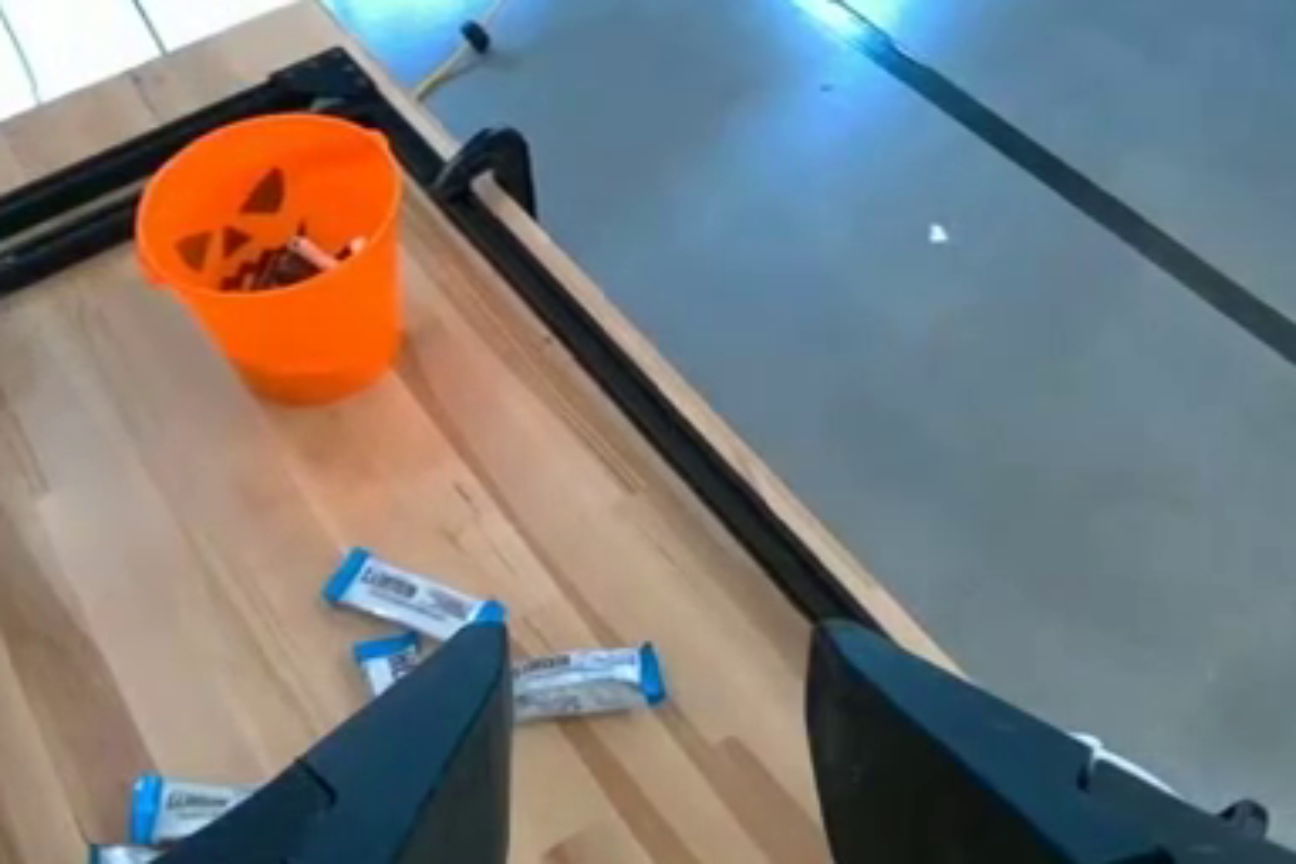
the orange cup near (291, 173) width (real):
5 inches
